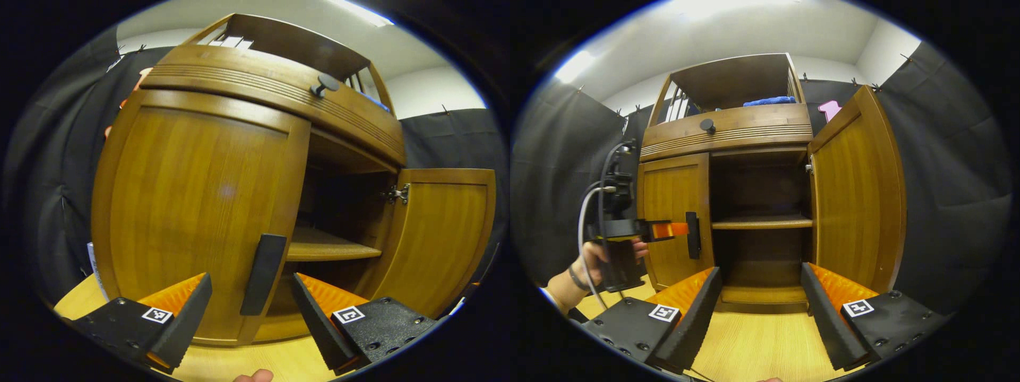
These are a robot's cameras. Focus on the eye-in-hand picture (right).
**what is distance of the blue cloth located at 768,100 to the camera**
50.7 cm

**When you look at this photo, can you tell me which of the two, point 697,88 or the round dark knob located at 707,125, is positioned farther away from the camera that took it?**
point 697,88

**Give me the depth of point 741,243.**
82.5 cm

